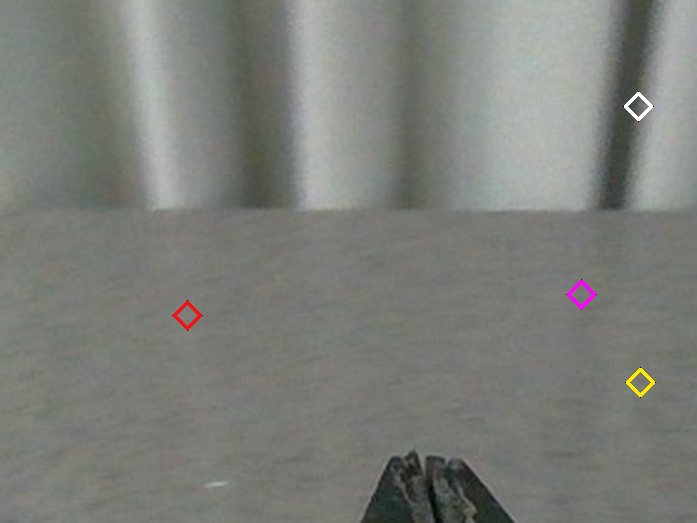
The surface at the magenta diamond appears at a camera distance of 44.6 centimetres.
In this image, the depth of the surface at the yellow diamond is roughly 39.9 centimetres.
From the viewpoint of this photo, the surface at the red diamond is 43.9 centimetres away.
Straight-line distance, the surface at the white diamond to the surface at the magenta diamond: 12.6 centimetres.
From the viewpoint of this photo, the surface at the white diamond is 51.5 centimetres away.
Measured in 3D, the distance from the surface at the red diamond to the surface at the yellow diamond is 19.4 centimetres.
